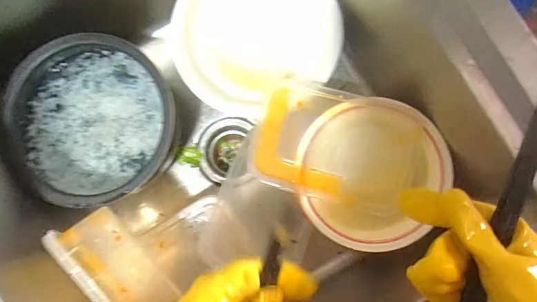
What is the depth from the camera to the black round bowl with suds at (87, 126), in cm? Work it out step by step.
Edges: (89, 32), (89, 207)
Real size across the line of sight ≈ 25.2 cm
Size in the image = 207 - 32 = 175 px
Focal length ≈ 390 px
Depth = focal length × real size / size in the image = 390 × 25.2 / 175 = 56.2 cm
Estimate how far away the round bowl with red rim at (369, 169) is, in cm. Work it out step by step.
Edges: (296, 162), (452, 162)
Real size across the line of sight ≈ 20.1 cm
Size in the image = 452 - 296 = 156 px
Depth = focal length × real size / size in the image = 390 × 20.1 / 156 = 50.3 cm
